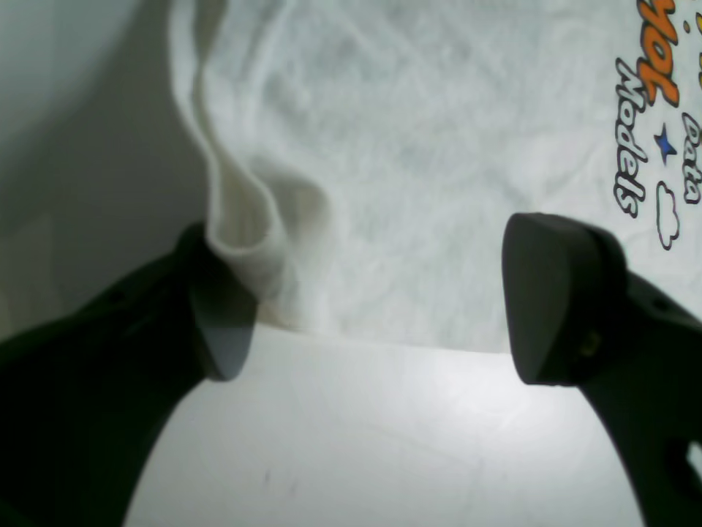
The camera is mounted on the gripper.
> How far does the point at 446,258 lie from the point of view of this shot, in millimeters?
176 millimetres.
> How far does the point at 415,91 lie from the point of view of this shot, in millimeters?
175 millimetres.
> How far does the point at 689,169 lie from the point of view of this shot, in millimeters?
296 millimetres.
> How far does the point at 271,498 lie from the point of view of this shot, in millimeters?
135 millimetres.
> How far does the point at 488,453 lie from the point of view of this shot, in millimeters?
178 millimetres.
